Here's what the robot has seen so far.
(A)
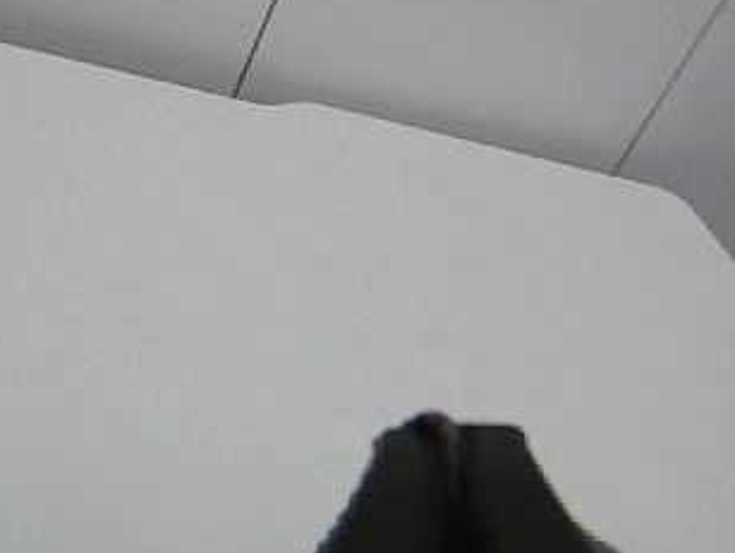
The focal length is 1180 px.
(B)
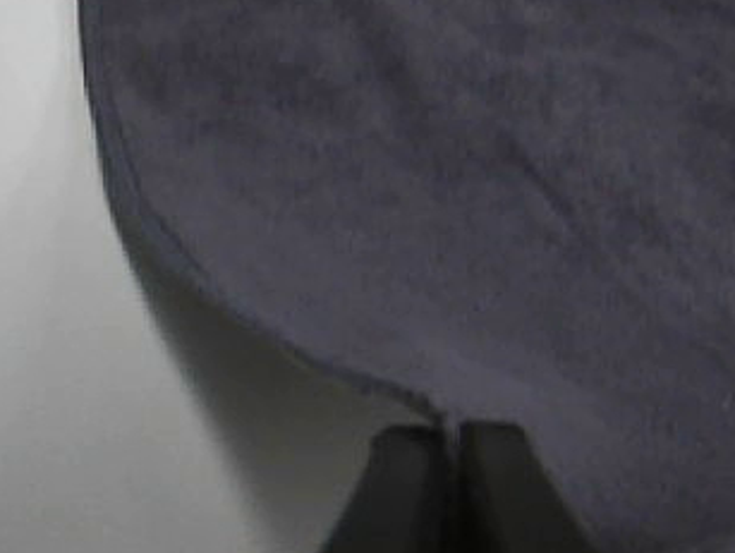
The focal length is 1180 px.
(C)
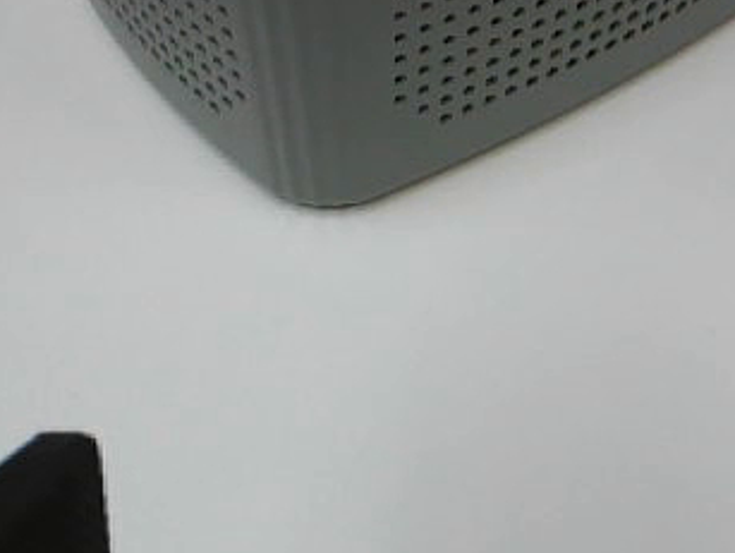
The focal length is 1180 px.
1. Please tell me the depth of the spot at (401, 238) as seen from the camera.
47.1 centimeters.
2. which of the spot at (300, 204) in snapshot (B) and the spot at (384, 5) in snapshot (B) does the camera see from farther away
The spot at (384, 5) in snapshot (B).
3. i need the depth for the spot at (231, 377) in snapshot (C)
43.4 centimeters.
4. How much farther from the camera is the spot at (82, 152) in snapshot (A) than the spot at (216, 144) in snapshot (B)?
45.9 centimeters.
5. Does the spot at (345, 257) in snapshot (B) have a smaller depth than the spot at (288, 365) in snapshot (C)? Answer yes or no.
Yes.
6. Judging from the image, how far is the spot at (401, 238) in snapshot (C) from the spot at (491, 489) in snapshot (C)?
11.5 centimeters.
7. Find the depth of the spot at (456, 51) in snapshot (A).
97.5 centimeters.
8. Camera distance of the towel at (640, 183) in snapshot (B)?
33.1 centimeters.
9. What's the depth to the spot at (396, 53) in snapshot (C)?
41.4 centimeters.
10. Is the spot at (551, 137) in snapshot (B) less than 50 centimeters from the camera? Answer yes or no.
Yes.
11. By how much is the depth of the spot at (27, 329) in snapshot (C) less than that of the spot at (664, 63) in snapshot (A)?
60.2 centimeters.
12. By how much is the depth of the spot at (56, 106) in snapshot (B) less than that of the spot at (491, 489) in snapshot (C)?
10.2 centimeters.
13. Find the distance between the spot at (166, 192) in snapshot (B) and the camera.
29.3 centimeters.
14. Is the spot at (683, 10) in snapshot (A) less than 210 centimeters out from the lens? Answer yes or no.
Yes.
